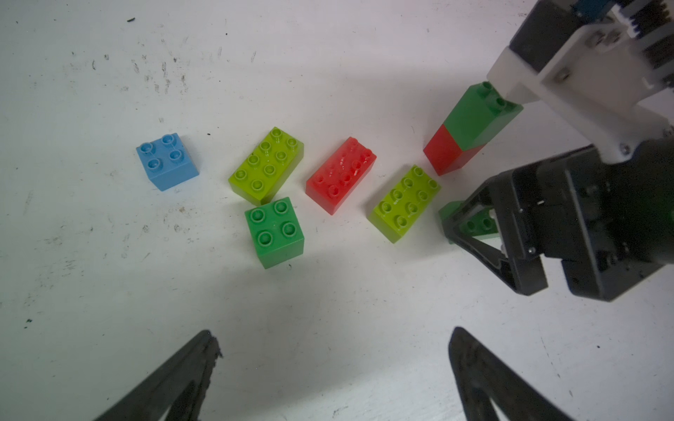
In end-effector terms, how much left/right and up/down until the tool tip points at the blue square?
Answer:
The horizontal and vertical correction to target the blue square is 0.127m left and 0.031m up.
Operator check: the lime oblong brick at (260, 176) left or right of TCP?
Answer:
To grasp the lime oblong brick at (260, 176), the jaws have to slide left.
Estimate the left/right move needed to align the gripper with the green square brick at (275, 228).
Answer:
The lateral move that lines the hand up with the green square brick at (275, 228) is 0.039m left.
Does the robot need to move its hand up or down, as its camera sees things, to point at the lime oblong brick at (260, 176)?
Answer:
Aiming the end effector at the lime oblong brick at (260, 176) requires, in the camera image, a move up.
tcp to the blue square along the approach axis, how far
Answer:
The approach-axis offset between the TCP and the blue square is 0.114m.
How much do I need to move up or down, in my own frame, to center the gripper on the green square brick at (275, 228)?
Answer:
The up/down move of the end effector in its own frame that lines it up with the green square brick at (275, 228) is 0.005m up.
